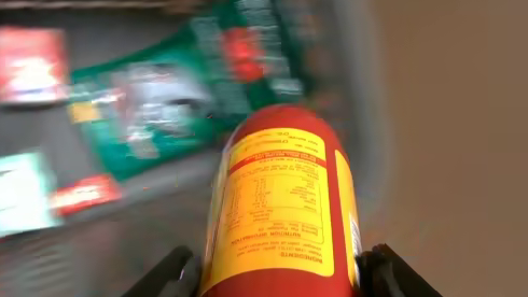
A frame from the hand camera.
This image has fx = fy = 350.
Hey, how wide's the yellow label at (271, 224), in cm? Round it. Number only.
3

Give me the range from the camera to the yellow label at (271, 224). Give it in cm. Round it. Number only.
8

